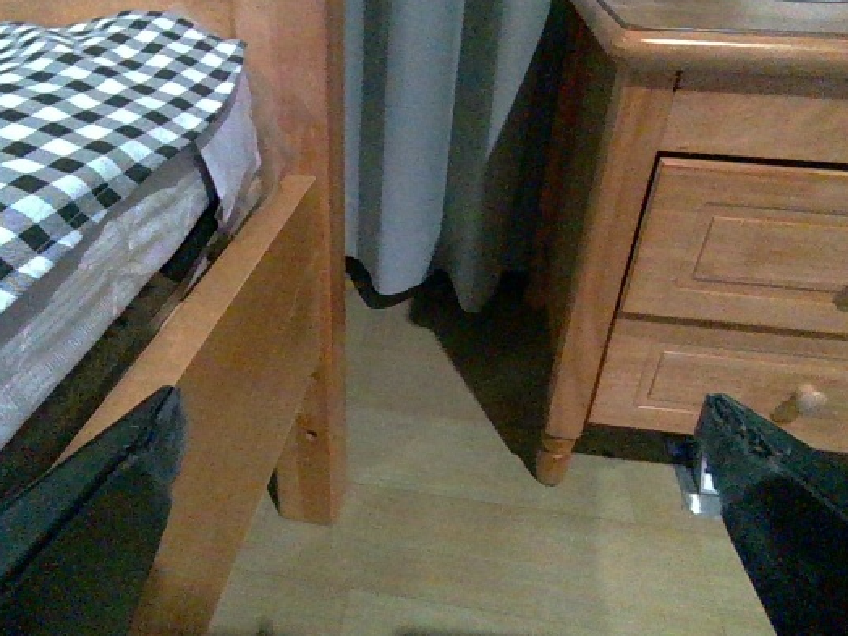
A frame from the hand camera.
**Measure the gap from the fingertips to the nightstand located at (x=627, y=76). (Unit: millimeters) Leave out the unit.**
413

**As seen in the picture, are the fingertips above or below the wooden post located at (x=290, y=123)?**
below

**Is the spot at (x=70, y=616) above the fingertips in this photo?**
no

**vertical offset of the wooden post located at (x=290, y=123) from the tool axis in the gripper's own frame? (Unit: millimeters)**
down 56

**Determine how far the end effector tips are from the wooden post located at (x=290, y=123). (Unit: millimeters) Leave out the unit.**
358

